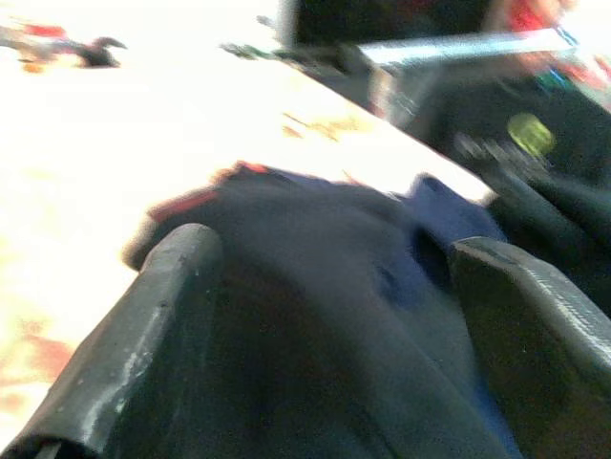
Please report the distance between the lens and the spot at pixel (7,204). 32.0 cm
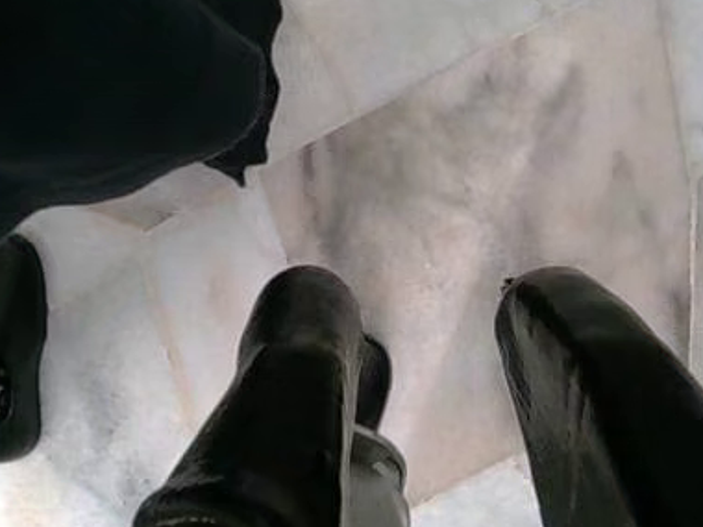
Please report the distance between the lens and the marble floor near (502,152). 64.5 cm
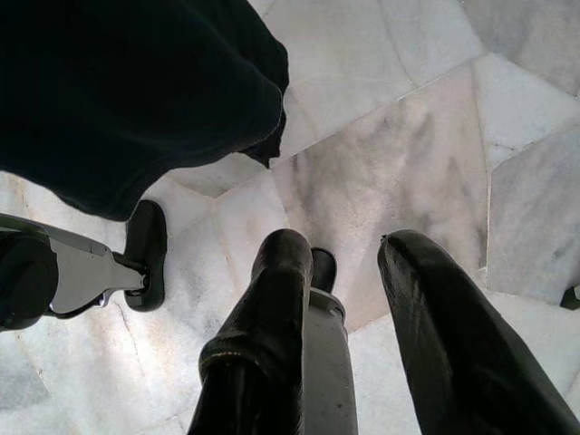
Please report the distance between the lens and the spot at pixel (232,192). 64.6 cm
